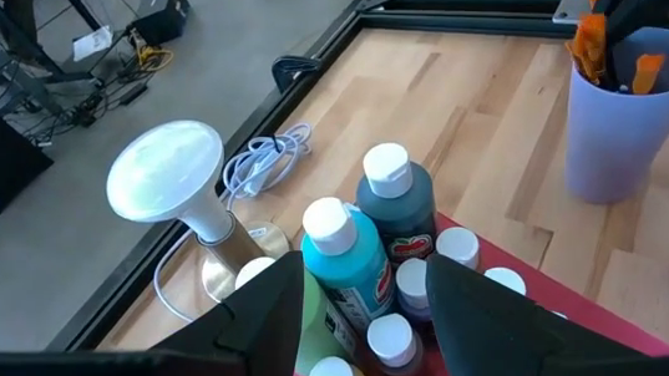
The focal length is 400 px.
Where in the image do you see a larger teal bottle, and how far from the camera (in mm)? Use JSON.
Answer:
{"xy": [344, 264], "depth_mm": 234}

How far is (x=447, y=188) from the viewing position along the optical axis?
417 millimetres

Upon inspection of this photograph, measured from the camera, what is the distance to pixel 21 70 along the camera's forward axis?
246.7cm

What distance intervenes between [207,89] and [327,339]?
2.443m

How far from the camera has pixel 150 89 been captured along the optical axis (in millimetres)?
2672

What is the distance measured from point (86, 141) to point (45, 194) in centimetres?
42.1

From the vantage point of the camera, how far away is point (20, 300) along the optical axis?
5.802 ft

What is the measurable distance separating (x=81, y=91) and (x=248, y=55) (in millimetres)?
1324

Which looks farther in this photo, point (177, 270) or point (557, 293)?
point (177, 270)

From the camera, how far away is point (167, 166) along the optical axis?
0.962ft

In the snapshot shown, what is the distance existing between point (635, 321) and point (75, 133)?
302.0cm

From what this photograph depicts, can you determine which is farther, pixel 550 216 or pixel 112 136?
pixel 112 136

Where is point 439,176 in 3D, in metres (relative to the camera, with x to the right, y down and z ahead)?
(0.110, -0.012, 0.429)

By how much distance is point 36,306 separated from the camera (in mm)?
1710

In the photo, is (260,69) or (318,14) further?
(318,14)

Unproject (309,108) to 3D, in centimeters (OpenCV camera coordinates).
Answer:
(-3.5, -11.1, 57.1)

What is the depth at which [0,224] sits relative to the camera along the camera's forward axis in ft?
7.184

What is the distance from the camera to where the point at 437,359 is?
0.316m
